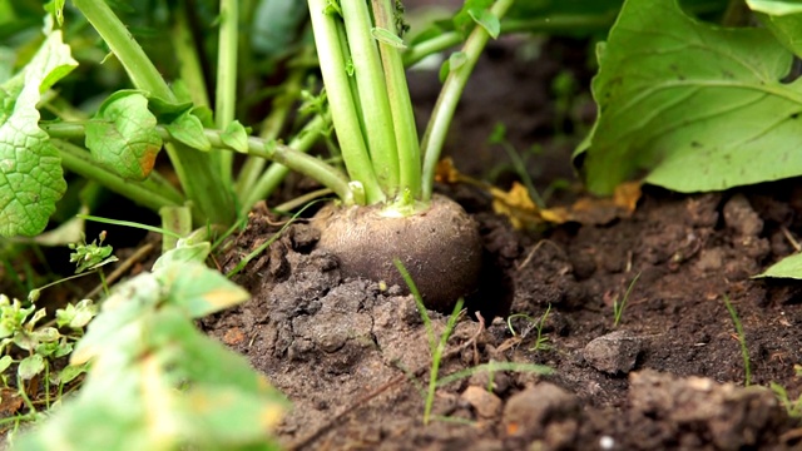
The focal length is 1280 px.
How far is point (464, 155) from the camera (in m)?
0.92
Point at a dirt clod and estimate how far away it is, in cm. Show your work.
Location: (541, 415)
Edges: (504, 416), (580, 414)
Apparent span = √((580 - 504)² + (416 - 414)²) = 76 px
Physical span ≈ 3.0 cm
Distance = focal length · physical span / apparent span = 1280 · 3.0 / 76 = 50.5 cm
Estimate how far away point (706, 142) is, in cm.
73.5
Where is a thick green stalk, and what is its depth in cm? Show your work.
Location: (514, 26)
Edges: (404, 54), (614, 14)
Apparent span = √((614 - 404)² + (54 - 14)²) = 214 px
Physical span ≈ 13.8 cm
Distance = focal length · physical span / apparent span = 1280 · 13.8 / 214 = 82.5 cm
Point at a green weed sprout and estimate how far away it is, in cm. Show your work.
Location: (741, 341)
Edges: (728, 296), (751, 383)
Apparent span = √((751 - 728)² + (383 - 296)²) = 90 px
Physical span ≈ 4.2 cm
Distance = focal length · physical span / apparent span = 1280 · 4.2 / 90 = 59.7 cm
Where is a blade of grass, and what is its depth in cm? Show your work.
Location: (129, 224)
Edges: (77, 214), (181, 237)
Apparent span = √((181 - 77)² + (237 - 214)²) = 107 px
Physical span ≈ 5.3 cm
Distance = focal length · physical span / apparent span = 1280 · 5.3 / 107 = 63.4 cm
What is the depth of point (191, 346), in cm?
46.3
